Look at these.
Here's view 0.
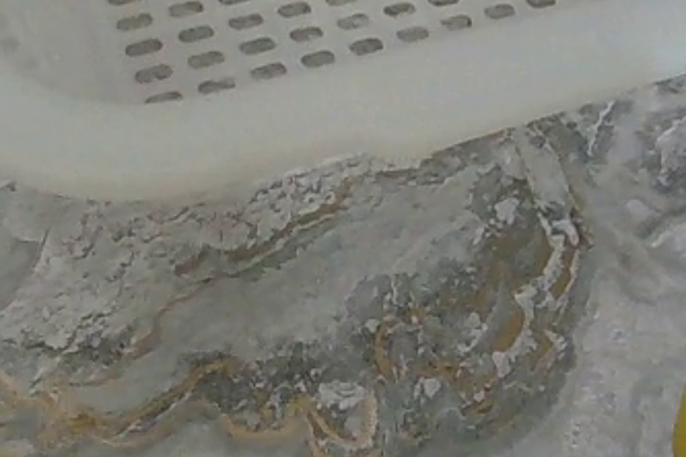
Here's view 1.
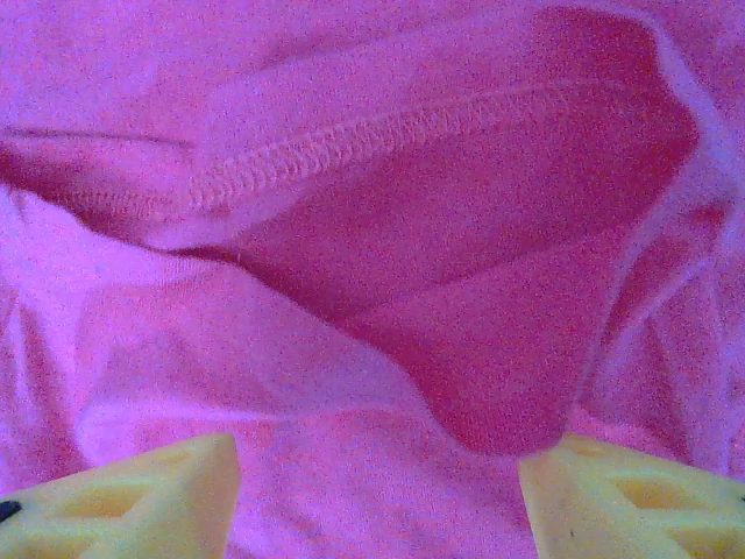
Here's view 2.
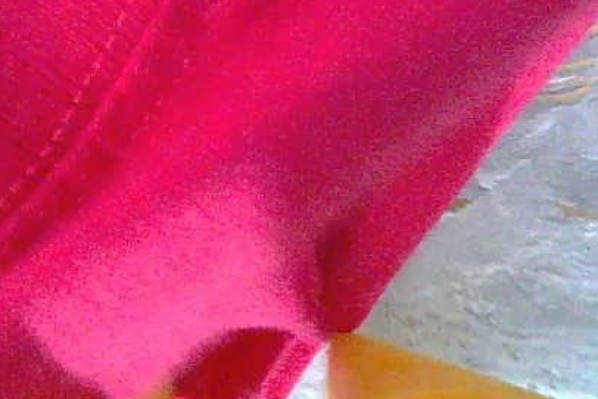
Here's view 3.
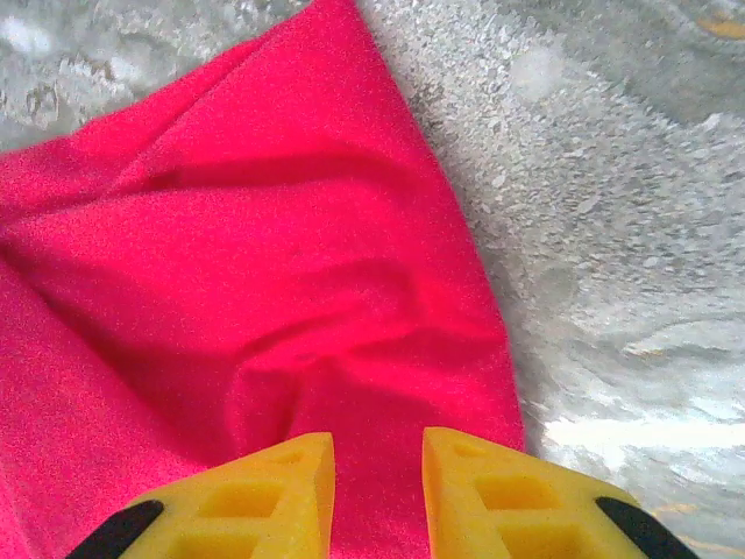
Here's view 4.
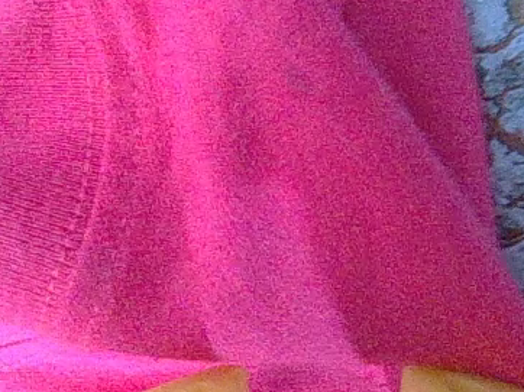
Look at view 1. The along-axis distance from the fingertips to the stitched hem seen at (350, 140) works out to 3.7 centimeters.
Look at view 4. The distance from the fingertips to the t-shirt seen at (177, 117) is 5.2 centimeters.
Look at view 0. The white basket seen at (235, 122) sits 3.9 centimeters from the gripper's fingertips.
